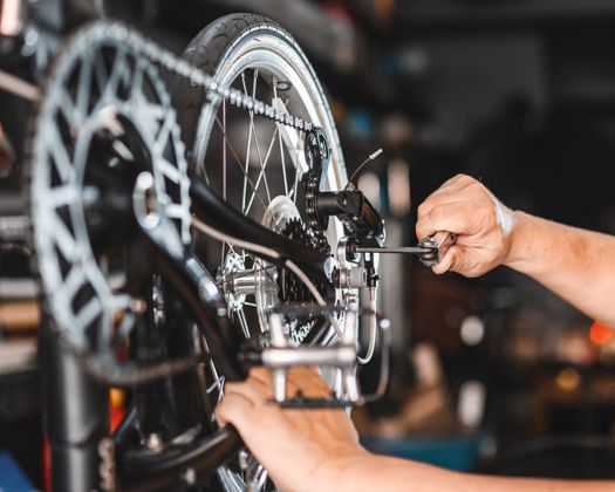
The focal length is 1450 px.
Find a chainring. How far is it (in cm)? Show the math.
Pixel: (98, 183)
Opposite edges: (84, 352), (108, 26)
Span in pixels = √((108 - 84)² + (352 - 26)²) = 327 px
Actual span ≈ 20.5 cm
Depth = focal length × actual span / span in pixels = 1450 × 20.5 / 327 = 90.9 cm
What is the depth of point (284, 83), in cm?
128.9
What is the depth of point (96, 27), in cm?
88.7
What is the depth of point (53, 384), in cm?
96.6
